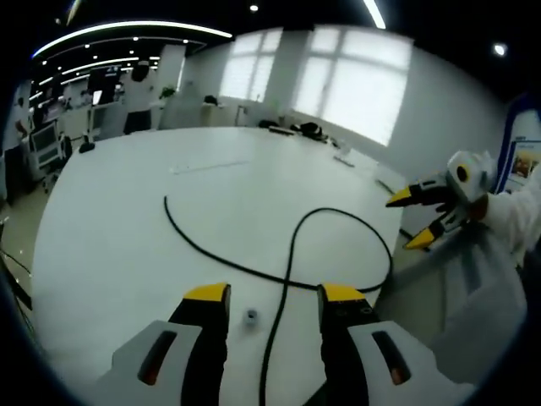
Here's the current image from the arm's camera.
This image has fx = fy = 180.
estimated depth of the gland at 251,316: 8 inches.
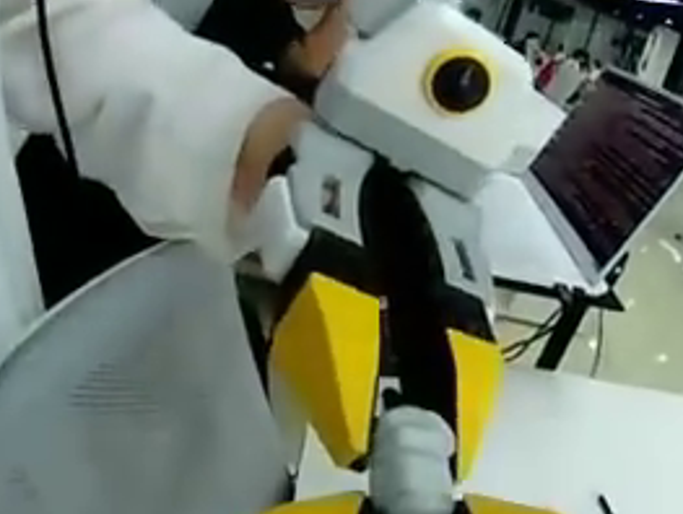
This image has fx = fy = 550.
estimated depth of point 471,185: 9 inches.
